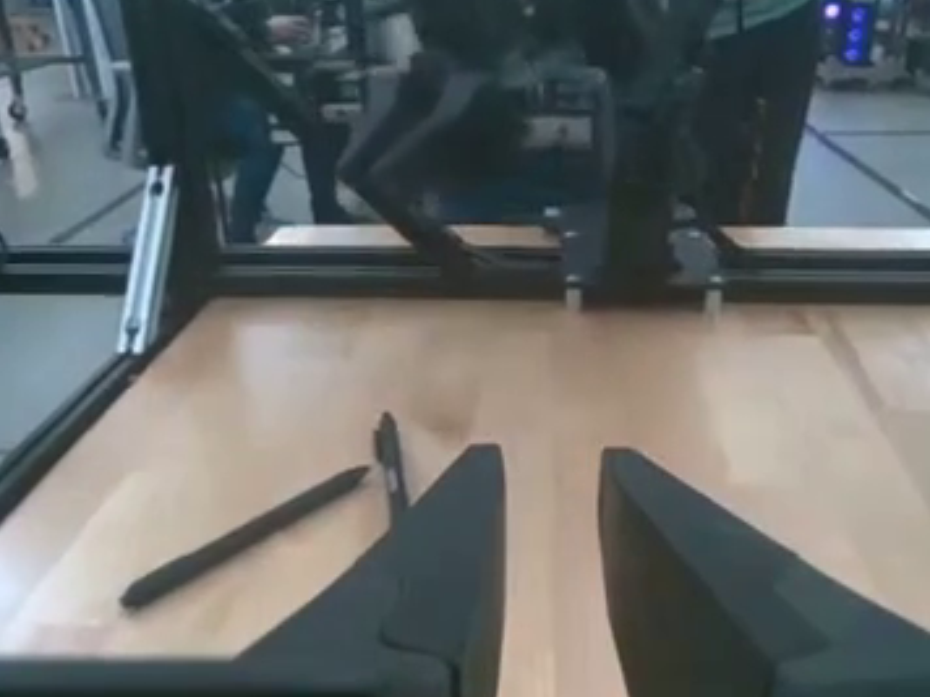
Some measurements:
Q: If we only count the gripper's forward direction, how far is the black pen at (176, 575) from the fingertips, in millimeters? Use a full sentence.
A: The approach depth from the fingertips to the black pen at (176, 575) is about 228 millimeters.
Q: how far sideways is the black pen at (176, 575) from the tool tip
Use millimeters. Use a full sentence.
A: The lateral move that lines the hand up with the black pen at (176, 575) is 150 millimeters left.
